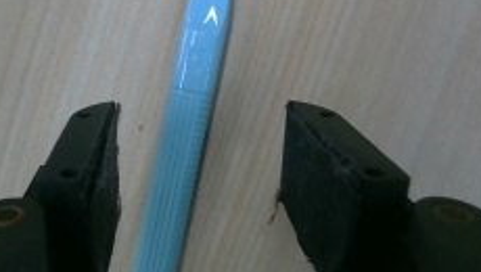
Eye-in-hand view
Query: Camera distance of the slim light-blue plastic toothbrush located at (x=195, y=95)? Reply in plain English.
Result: I'd say 13.1 centimetres.
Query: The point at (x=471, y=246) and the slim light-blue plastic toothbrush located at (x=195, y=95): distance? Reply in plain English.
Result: Around 8.1 centimetres, point to point.
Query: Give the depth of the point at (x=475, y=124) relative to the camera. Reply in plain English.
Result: That's 13.5 centimetres.
